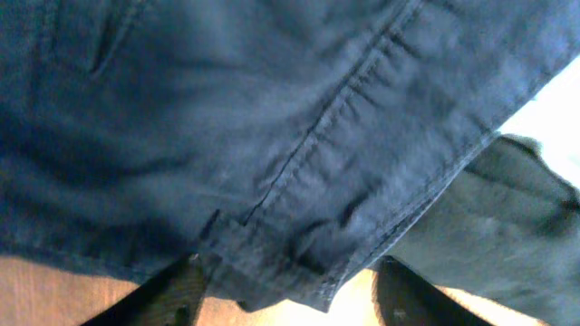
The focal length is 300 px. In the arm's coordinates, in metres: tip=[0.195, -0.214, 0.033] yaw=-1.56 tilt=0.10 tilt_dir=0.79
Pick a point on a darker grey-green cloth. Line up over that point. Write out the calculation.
Darker grey-green cloth: pixel (507, 208)
Going straight down, the gripper lands at: (289, 249)
Error right in the picture ~ 0.078 m
Error up in the picture ~ 0.013 m
Picture right, in the arm's axes = (cos(yaw), sin(yaw)) = (cos(-1.56), sin(-1.56)) = (0.011, -1.000)
Picture up, in the arm's axes = (-sin(yaw), cos(yaw)) = (1.000, 0.011)
Move = error right * picture right + error up * picture up = 0.078 * (0.011, -1.000) + 0.013 * (1.000, 0.011) = (0.014, -0.078) m
Target = tip + move = (0.195, -0.214) + (0.014, -0.078) = (0.209, -0.292) m
Length of the move = sqrt(0.014**2 + (-0.078)**2) = 0.079 m
Lined up already (within 0.02 m)? 0.079 >= 0.02, so no
